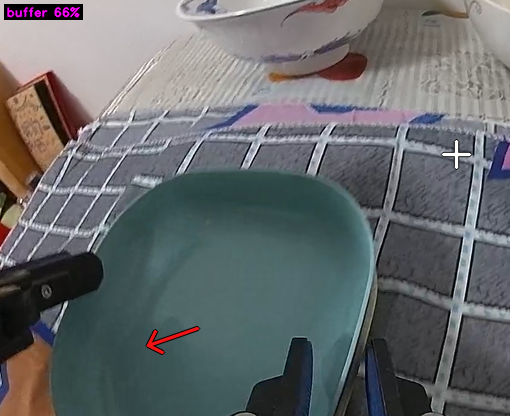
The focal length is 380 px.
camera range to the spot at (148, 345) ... 17 centimetres.
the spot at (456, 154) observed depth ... 17 centimetres.
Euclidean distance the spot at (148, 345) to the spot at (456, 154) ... 18 centimetres.
